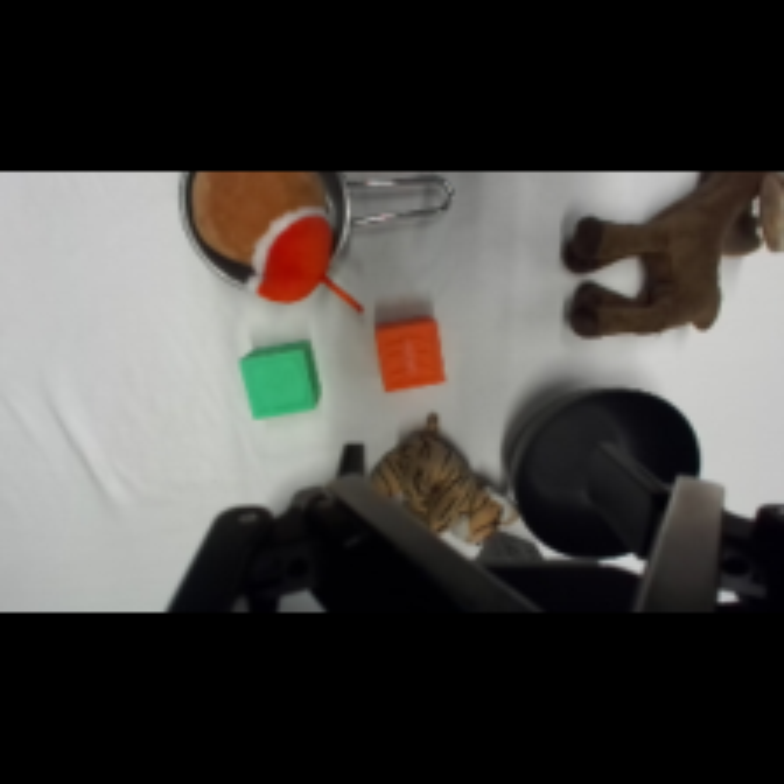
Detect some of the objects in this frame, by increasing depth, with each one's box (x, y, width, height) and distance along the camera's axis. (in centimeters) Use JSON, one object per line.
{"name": "metal pot", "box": [182, 172, 273, 115], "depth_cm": 34.6}
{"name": "brown plush toy", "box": [564, 172, 220, 168], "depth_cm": 36.1}
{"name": "orange cube", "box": [378, 318, 66, 74], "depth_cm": 36.6}
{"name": "green cube", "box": [242, 343, 80, 77], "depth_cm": 36.6}
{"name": "tiger plush toy", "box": [371, 416, 147, 130], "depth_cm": 38.0}
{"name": "black bowl", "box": [508, 392, 192, 168], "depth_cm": 44.1}

